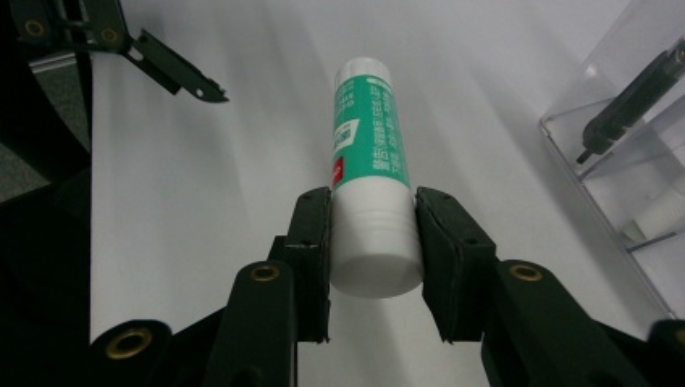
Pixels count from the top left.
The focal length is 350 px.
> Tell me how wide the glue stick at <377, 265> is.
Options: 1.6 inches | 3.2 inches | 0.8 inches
0.8 inches
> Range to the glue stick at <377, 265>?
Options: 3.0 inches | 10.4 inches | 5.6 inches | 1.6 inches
3.0 inches
